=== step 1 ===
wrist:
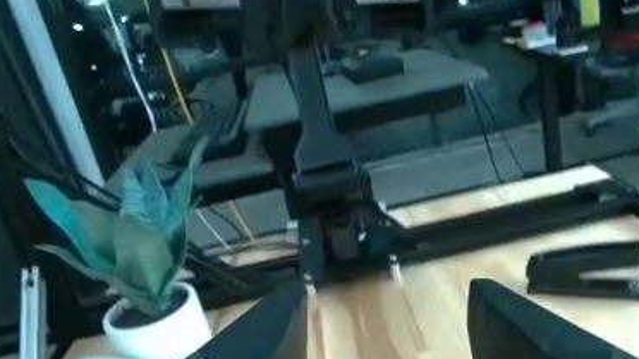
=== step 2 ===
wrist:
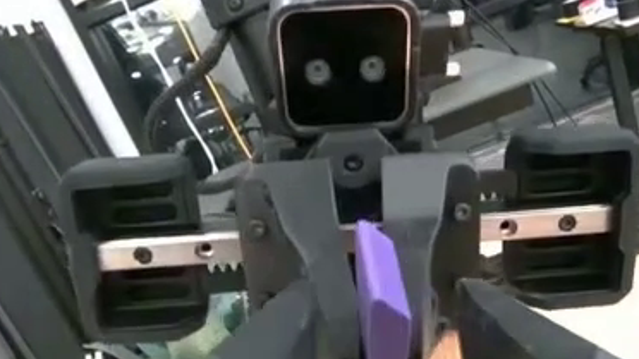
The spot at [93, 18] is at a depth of 3.5 meters.
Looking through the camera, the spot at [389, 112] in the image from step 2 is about 0.2 meters away.
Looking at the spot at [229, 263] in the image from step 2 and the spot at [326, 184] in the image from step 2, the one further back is the spot at [229, 263] in the image from step 2.
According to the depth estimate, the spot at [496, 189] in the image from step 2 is 0.2 meters from the camera.
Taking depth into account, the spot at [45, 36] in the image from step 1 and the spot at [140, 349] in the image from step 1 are 3.3 meters apart.
